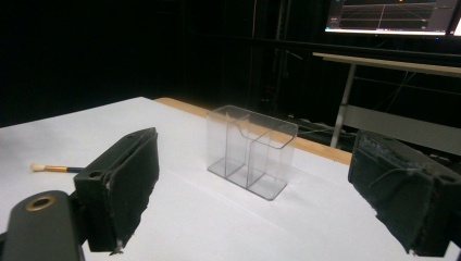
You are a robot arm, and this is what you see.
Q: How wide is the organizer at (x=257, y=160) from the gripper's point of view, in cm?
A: Close to 12.9 centimeters.
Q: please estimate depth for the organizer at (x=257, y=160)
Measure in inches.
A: 13.0 inches, roughly.
